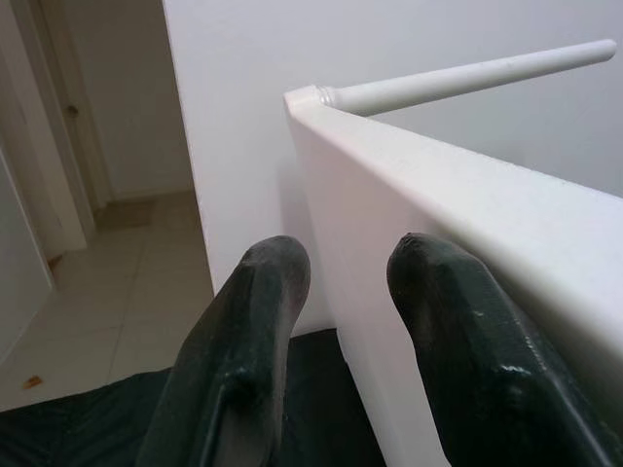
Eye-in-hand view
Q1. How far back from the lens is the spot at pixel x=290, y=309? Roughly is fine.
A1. About 8 cm

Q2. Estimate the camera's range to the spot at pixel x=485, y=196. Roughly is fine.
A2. About 11 cm

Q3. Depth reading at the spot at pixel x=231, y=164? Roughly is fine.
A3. About 47 cm

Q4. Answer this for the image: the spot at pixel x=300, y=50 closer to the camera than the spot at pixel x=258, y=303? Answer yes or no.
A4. No

